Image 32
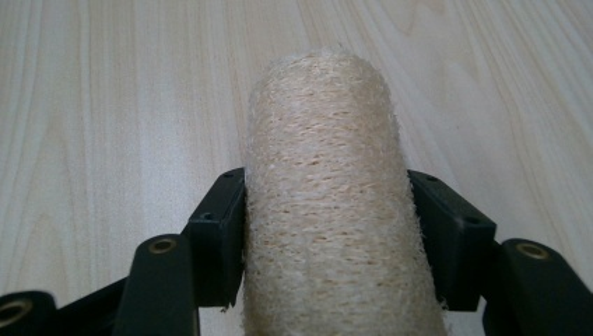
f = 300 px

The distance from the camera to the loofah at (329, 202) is 5.8 cm.
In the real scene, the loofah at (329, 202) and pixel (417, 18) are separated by 13.4 cm, point to point.
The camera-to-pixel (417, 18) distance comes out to 15.0 cm.
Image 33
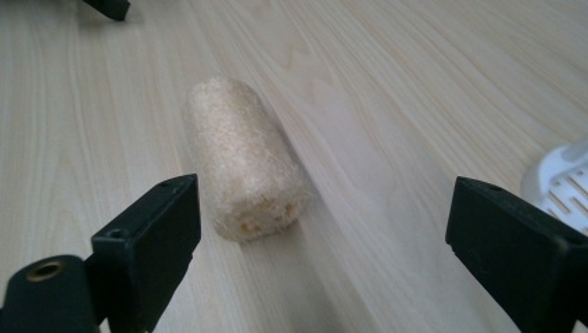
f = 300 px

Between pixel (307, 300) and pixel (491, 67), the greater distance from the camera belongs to pixel (491, 67).
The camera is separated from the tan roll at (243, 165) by 13.0 cm.
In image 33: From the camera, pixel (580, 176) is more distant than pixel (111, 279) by 11.7 cm.
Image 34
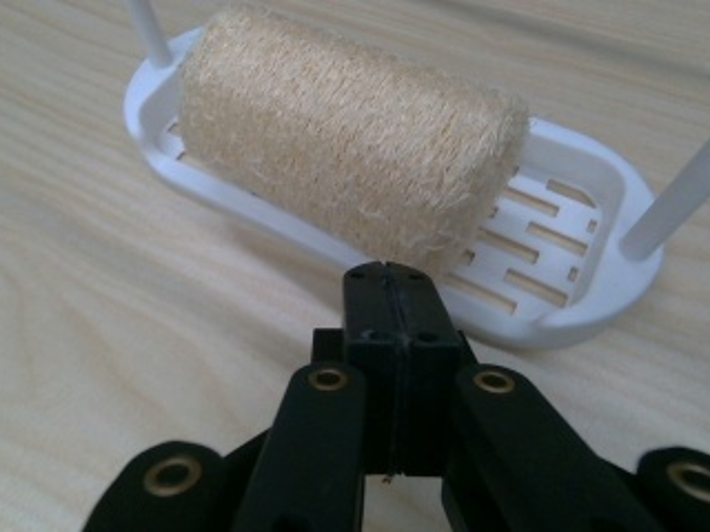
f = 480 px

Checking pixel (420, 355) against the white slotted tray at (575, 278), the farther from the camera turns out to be the white slotted tray at (575, 278).
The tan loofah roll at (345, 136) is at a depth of 10.6 cm.
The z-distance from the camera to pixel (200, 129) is 11.9 cm.
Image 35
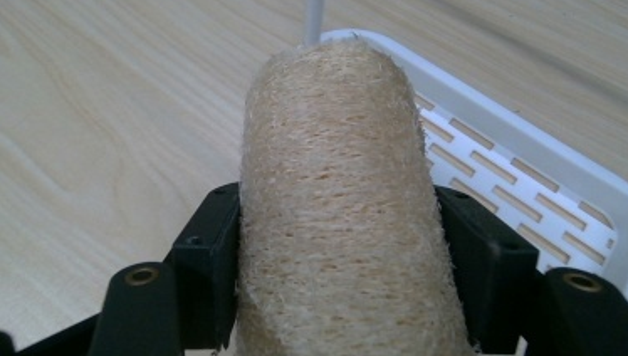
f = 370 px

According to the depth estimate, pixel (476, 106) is 16.3 cm from the camera.
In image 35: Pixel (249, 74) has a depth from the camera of 17.9 cm.
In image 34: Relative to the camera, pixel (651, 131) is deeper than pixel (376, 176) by 5.8 cm.
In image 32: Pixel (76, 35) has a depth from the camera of 14.7 cm.
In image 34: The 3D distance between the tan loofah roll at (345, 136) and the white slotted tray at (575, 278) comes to 7.8 cm.
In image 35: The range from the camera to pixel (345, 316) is 5.5 cm.
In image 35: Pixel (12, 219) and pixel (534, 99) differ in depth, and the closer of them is pixel (12, 219).
